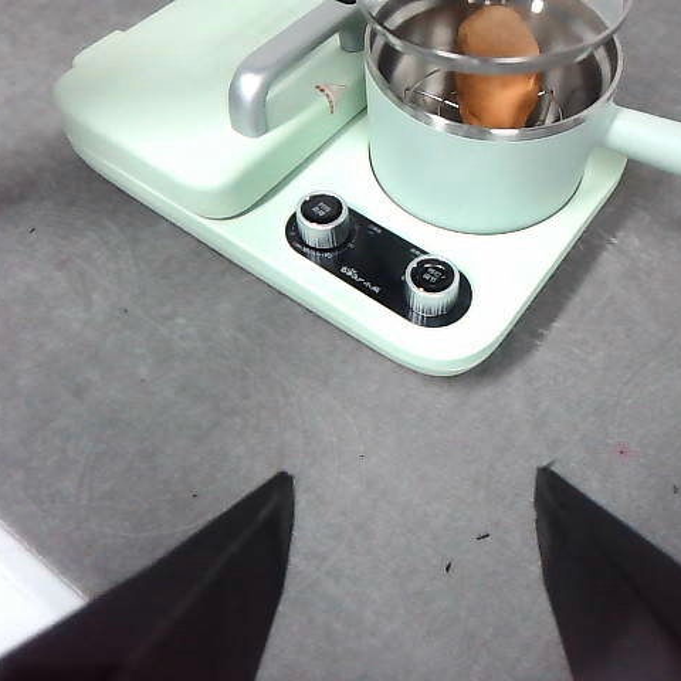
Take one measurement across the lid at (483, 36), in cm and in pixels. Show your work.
Physical size ~ 13.2 cm
Edge pixels: (385, 36), (609, 36)
Size in pixels = 609 - 385 = 224 px
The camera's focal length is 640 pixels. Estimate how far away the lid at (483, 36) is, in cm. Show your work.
Depth = focal length * physical size / size in pixels = 640 * 13.2 / 224 = 37.7 cm
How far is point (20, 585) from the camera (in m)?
0.353
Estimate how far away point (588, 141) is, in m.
0.388
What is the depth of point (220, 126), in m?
0.417
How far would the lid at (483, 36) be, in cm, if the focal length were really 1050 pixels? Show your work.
Depth = focal length * physical size / size in pixels = 1050 * 13.2 / 224 = 61.9 cm
